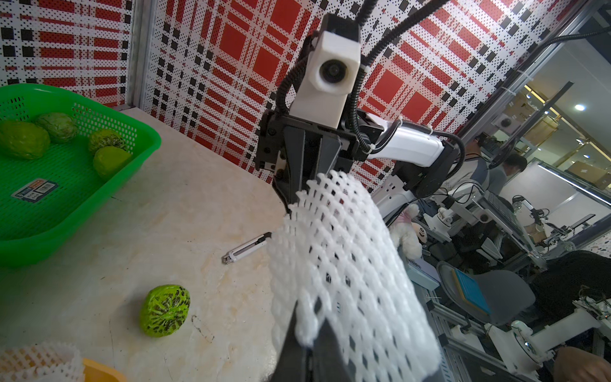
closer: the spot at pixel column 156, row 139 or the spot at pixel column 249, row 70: the spot at pixel column 156, row 139
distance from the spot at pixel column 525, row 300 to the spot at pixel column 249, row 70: 66.6 inches
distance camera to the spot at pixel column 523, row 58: 23.7 inches
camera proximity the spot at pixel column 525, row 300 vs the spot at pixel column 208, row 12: the spot at pixel column 208, row 12
